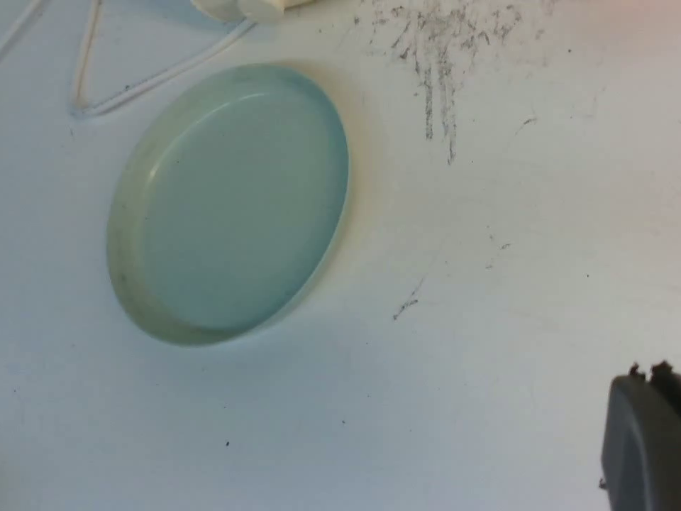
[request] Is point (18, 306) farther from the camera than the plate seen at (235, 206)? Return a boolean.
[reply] true
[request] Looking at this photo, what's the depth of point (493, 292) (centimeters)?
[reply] 32.0 cm
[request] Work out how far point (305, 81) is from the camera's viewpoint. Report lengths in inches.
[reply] 15.9 in
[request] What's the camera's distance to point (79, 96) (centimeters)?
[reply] 54.0 cm
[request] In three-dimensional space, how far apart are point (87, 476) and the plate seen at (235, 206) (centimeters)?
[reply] 19.5 cm
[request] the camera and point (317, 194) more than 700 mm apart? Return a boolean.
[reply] false
